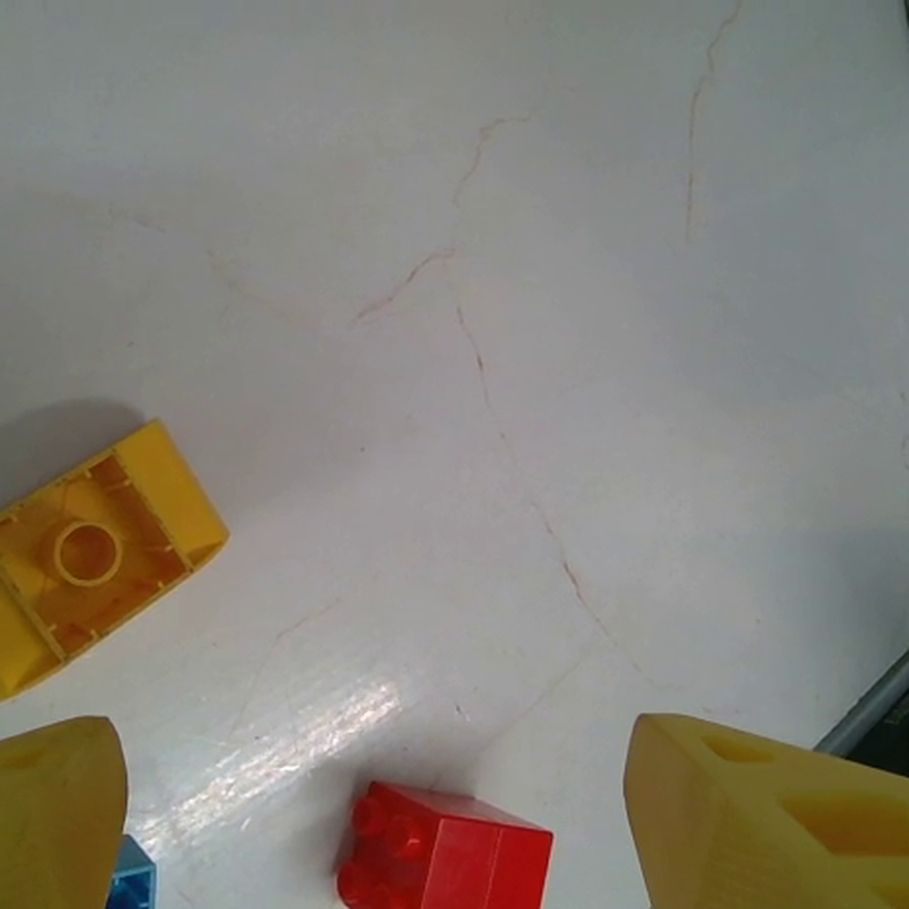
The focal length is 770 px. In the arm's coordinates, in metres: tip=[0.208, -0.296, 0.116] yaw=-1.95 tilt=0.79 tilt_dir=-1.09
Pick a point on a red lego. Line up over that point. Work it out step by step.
Red lego: at (443, 866)
Spot straight below the gripper: (135, 669)
Error right in the image ≈ 0.064 m
Error up in the image ≈ -0.047 m
Image right, in the arm's axes = (cos(yaw), sin(yaw)) = (cos(-1.95), sin(-1.95)) = (-0.370, -0.929)
Image up, in the arm's axes = (-sin(yaw), cos(yaw)) = (0.929, -0.370)
Move = error right × image right + error up × image up = 0.064 × (-0.370, -0.929) + (-0.047) × (0.929, -0.370) = (-0.067, -0.042) m
Goal = tip + move = (0.208, -0.296) + (-0.067, -0.042) = (0.141, -0.338) m
Distance to move = √((-0.067)² + (-0.042)²) = 0.079 m
Lined up before the move (within 0.02 m)? 0.079 ≥ 0.02, so no
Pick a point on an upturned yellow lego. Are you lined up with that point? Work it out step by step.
Upturned yellow lego: at (57, 559)
Spot straight below the gripper: (135, 669)
Error right in the image ≈ -0.022 m
Error up in the image ≈ 0.026 m
Image right, in the arm's axes = (cos(yaw), sin(yaw)) = (cos(-1.95), sin(-1.95)) = (-0.370, -0.929)
Image up, in the arm's axes = (-sin(yaw), cos(yaw)) = (0.929, -0.370)
Move = error right × image right + error up × image up = -0.022 × (-0.370, -0.929) + 0.026 × (0.929, -0.370) = (0.032, 0.011) m
Goal = tip + move = (0.208, -0.296) + (0.032, 0.011) = (0.240, -0.285) m
Distance to move = √(0.032² + 0.011²) = 0.034 m
Lined up (within 0.02 m)? 0.034 ≥ 0.02, so no
